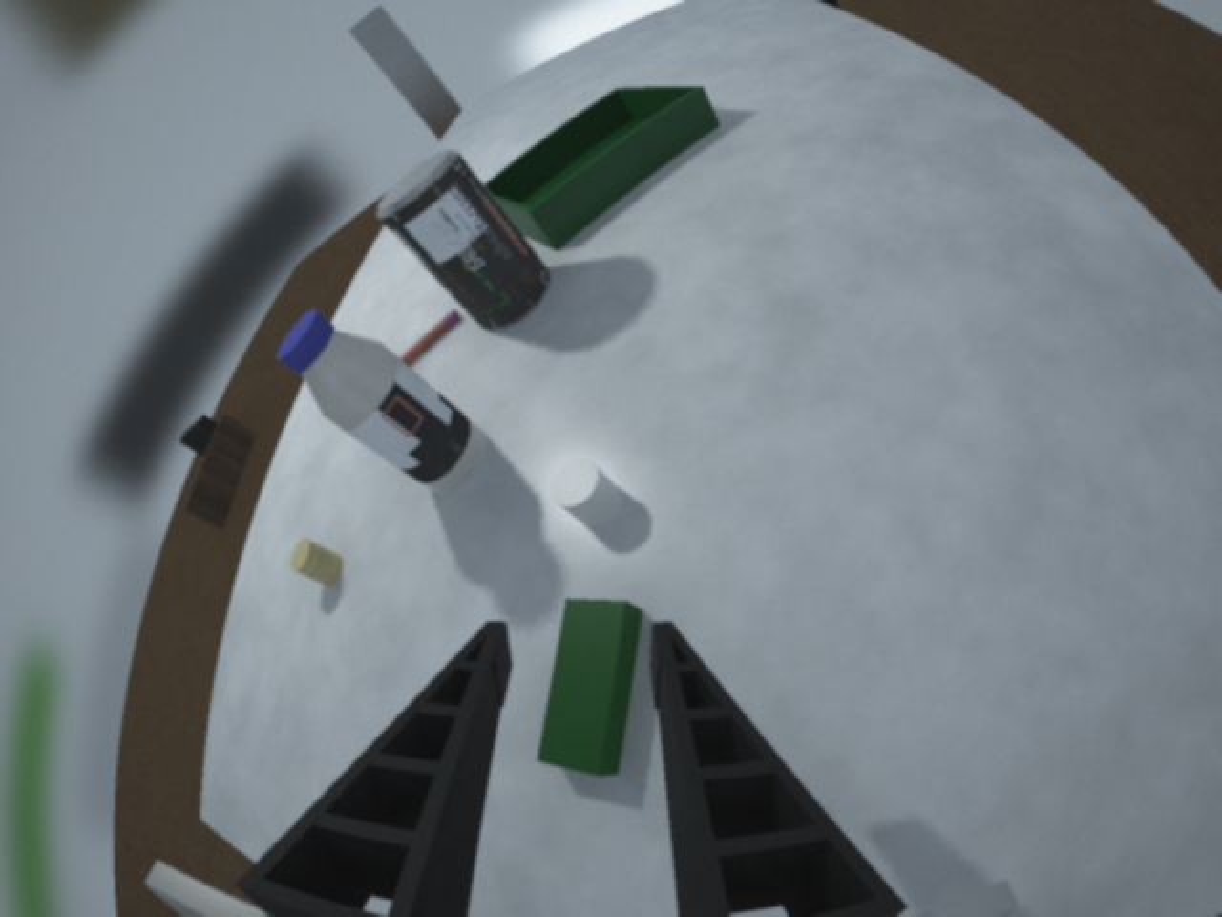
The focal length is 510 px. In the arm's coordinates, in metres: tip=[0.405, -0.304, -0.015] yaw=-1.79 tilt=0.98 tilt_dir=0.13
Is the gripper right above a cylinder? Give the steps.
Cylinder: pixel (316, 562)
Spot straight below the gripper: (681, 679)
Error right in the picture: about -0.233 m
Error up in the picture: about 0.075 m
Picture right, in the arm's axes = (cos(yaw), sin(yaw)) = (cos(-1.79), sin(-1.79)) = (-0.217, -0.976)
Picture up, in the arm's axes = (-sin(yaw), cos(yaw)) = (0.976, -0.217)
Move = error right * picture right + error up * picture up = -0.233 * (-0.217, -0.976) + 0.075 * (0.976, -0.217) = (0.124, 0.211) m
New position = tip + move = (0.405, -0.304) + (0.124, 0.211) = (0.529, -0.093) m
Length of the move = sqrt(0.124^2 + 0.211^2) = 0.245 m
Lined up (within 0.02 m)? 0.245 >= 0.02, so no
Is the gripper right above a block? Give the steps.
Block: pixel (590, 686)
Spot straight below the gripper: (681, 679)
Error right in the picture: about -0.029 m
Error up in the picture: about -0.001 m
Picture right, in the arm's axes = (cos(yaw), sin(yaw)) = (cos(-1.79), sin(-1.79)) = (-0.217, -0.976)
Picture up, in the arm's axes = (-sin(yaw), cos(yaw)) = (0.976, -0.217)
Move = error right * picture right + error up * picture up = -0.029 * (-0.217, -0.976) + (-0.001) * (0.976, -0.217) = (0.005, 0.029) m
New position = tip + move = (0.405, -0.304) + (0.005, 0.029) = (0.410, -0.275) m
Length of the move = sqrt(0.005^2 + 0.029^2) = 0.029 m
Lined up (within 0.02 m)? 0.029 >= 0.02, so no
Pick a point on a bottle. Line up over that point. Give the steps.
Bottle: pixel (384, 404)
Spot straight below the gripper: (681, 679)
Error right in the picture: about -0.115 m
Error up in the picture: about 0.123 m
Picture right, in the arm's axes = (cos(yaw), sin(yaw)) = (cos(-1.79), sin(-1.79)) = (-0.217, -0.976)
Picture up, in the arm's axes = (-sin(yaw), cos(yaw)) = (0.976, -0.217)
Move = error right * picture right + error up * picture up = -0.115 * (-0.217, -0.976) + 0.123 * (0.976, -0.217) = (0.145, 0.086) m
New position = tip + move = (0.405, -0.304) + (0.145, 0.086) = (0.550, -0.218) m
Length of the move = sqrt(0.145^2 + 0.086^2) = 0.169 m
Lined up already (within 0.02 m)? 0.169 >= 0.02, so no
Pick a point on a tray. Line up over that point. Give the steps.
Tray: pixel (604, 170)
Spot straight below the gripper: (681, 679)
Error right in the picture: about -0.016 m
Error up in the picture: about 0.353 m
Picture right, in the arm's axes = (cos(yaw), sin(yaw)) = (cos(-1.79), sin(-1.79)) = (-0.217, -0.976)
Picture up, in the arm's axes = (-sin(yaw), cos(yaw)) = (0.976, -0.217)
Move = error right * picture right + error up * picture up = -0.016 * (-0.217, -0.976) + 0.353 * (0.976, -0.217) = (0.348, -0.061) m
New position = tip + move = (0.405, -0.304) + (0.348, -0.061) = (0.753, -0.365) m
Length of the move = sqrt(0.348^2 + (-0.061)^2) = 0.353 m
Lined up already (within 0.02 m)? 0.353 >= 0.02, so no
